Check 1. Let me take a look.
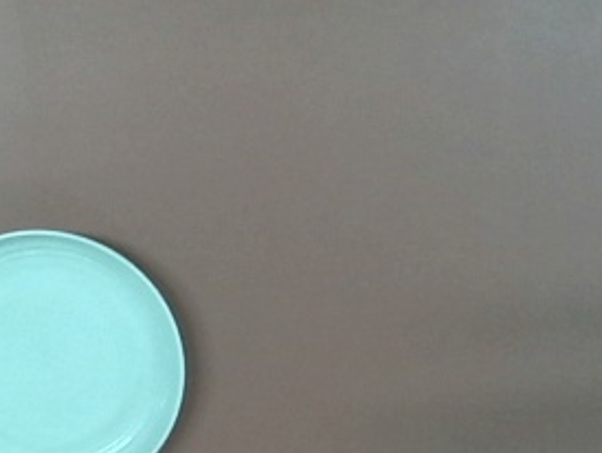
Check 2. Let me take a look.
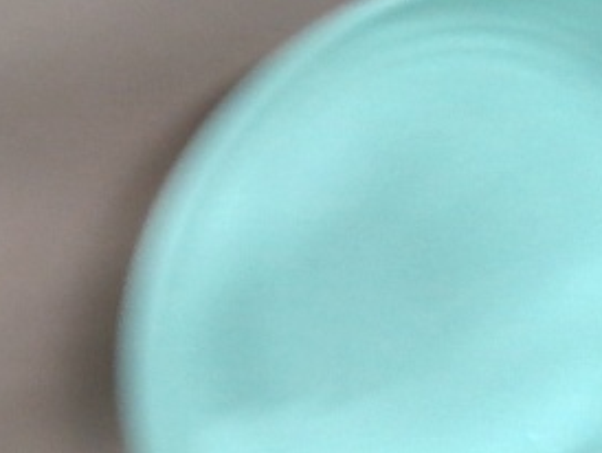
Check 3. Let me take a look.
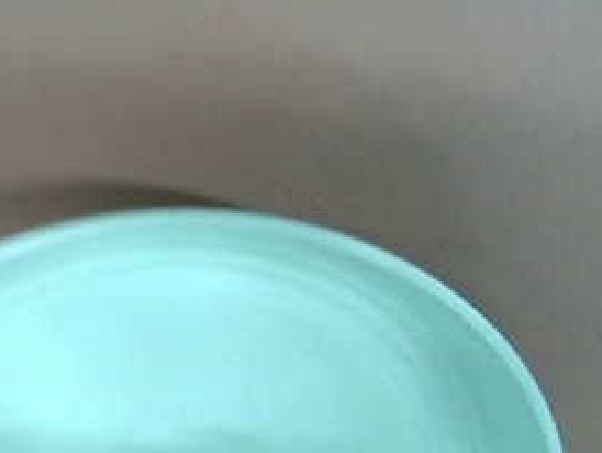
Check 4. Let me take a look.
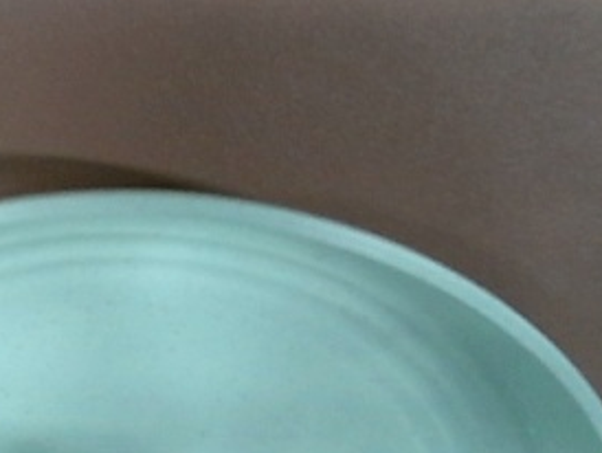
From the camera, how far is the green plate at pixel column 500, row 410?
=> 156mm
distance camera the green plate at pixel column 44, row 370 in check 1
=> 587mm
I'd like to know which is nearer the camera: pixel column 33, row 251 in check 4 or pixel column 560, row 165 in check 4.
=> Pixel column 33, row 251 in check 4
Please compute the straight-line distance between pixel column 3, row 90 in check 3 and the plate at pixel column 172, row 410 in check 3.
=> 87mm
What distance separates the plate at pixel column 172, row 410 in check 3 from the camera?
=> 207mm
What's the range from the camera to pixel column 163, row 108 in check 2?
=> 223mm
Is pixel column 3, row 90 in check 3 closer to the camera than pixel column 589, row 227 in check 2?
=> Yes
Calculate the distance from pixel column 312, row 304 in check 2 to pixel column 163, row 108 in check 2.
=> 69mm
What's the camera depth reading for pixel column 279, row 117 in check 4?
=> 142mm
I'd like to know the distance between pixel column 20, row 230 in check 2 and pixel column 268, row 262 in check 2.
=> 67mm
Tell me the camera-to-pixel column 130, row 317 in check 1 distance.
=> 587mm
